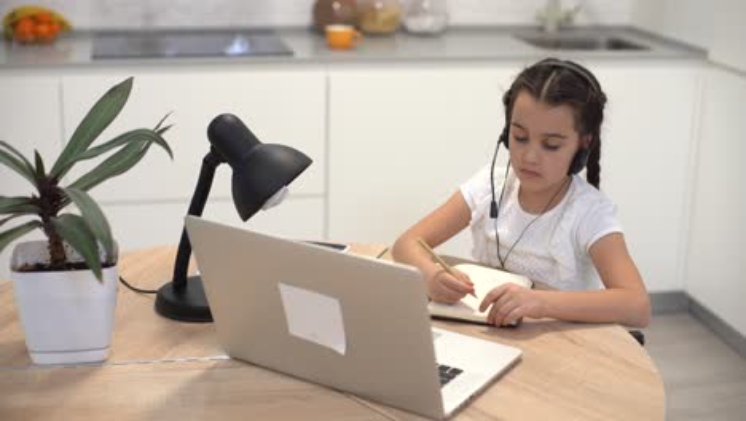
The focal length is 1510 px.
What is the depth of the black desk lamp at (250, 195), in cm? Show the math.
Opposite edges: (262, 141), (165, 317)
True size ≈ 31.3 cm
Size in the image = √((262 - 165)² + (317 - 141)²) = 201 px
Depth = focal length × true size / size in the image = 1510 × 31.3 / 201 = 235.1 cm
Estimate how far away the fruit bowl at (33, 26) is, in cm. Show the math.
Opposite edges: (2, 26), (72, 27)
True size ≈ 18.5 cm
Size in the image = √((72 - 2)² + (27 - 26)²) = 70 px
Depth = focal length × true size / size in the image = 1510 × 18.5 / 70 = 399.1 cm
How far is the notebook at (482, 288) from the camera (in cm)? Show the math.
Opposite edges: (427, 308), (532, 283)
True size ≈ 18.3 cm
Size in the image = √((532 - 427)² + (308 - 283)²) = 108 px
Depth = focal length × true size / size in the image = 1510 × 18.3 / 108 = 255.9 cm
